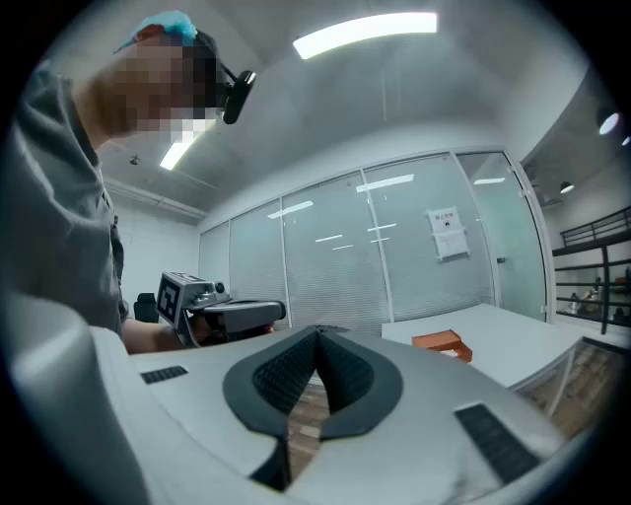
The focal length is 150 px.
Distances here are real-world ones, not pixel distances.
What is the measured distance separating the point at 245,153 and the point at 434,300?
3.54m

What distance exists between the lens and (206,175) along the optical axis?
253.8 centimetres

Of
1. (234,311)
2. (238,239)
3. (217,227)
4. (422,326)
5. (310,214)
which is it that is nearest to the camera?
(234,311)

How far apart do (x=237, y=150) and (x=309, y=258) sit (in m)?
2.44

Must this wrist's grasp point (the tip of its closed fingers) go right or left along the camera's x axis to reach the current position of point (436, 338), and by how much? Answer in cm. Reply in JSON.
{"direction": "right", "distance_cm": 67.1}

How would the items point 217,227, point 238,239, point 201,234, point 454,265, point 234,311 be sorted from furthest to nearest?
point 201,234 > point 217,227 > point 238,239 > point 454,265 > point 234,311

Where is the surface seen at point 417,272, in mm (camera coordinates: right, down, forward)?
(960, 223, 1240)

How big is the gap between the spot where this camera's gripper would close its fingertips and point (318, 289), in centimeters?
151.8

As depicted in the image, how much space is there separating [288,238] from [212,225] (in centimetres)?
187.4

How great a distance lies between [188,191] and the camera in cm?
272.2

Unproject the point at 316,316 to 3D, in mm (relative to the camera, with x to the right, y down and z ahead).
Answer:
(12, 728, 1535)

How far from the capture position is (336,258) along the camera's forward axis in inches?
61.10

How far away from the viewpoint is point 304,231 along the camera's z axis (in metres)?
1.75

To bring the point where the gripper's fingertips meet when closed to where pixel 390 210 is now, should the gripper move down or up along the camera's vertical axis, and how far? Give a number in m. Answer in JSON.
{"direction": "up", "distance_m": 0.451}

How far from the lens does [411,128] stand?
4.564 ft

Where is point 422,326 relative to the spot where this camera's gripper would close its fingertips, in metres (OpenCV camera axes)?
(0.854, 0.566, 0.850)

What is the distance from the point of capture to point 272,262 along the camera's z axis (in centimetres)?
185.8

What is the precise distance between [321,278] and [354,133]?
193.6 centimetres

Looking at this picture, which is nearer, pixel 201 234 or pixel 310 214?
pixel 310 214

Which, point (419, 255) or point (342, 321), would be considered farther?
point (342, 321)

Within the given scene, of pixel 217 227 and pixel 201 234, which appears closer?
pixel 217 227

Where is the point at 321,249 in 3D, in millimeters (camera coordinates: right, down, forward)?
(66, -2, 1632)

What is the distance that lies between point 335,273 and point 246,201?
5.981 ft

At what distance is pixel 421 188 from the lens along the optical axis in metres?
1.31

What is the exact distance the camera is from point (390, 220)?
1.40m

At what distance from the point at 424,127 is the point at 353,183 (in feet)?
4.20

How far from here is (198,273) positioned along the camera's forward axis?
101.53 inches
